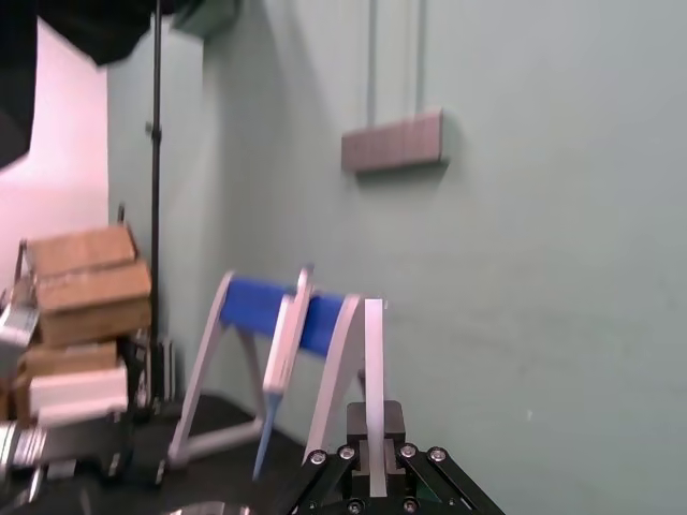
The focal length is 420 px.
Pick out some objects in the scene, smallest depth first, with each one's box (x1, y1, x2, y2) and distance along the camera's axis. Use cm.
blue and white pipette stand: [167, 270, 384, 477]; 44.0 cm
white pipette: [253, 266, 312, 481]; 47.6 cm
grey wall-mounted box: [341, 111, 448, 173]; 79.2 cm
cardboard box: [17, 342, 118, 379]; 152.6 cm
cardboard box: [35, 261, 151, 347]; 163.7 cm
cardboard box: [25, 225, 136, 280]; 171.3 cm

